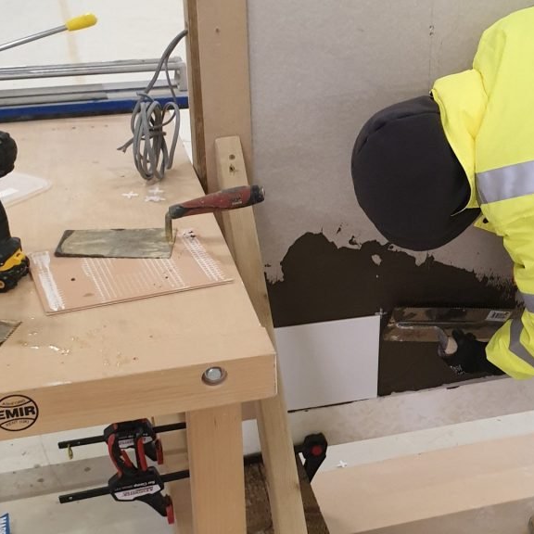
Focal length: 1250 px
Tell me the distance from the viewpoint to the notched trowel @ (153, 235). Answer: 65.6 inches
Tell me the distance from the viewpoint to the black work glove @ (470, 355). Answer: 82.4 inches
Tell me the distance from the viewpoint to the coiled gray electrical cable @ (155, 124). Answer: 72.2 inches
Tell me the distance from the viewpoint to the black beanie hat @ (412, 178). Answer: 66.5 inches
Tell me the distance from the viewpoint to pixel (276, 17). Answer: 71.6 inches
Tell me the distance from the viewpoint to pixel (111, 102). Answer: 80.4 inches
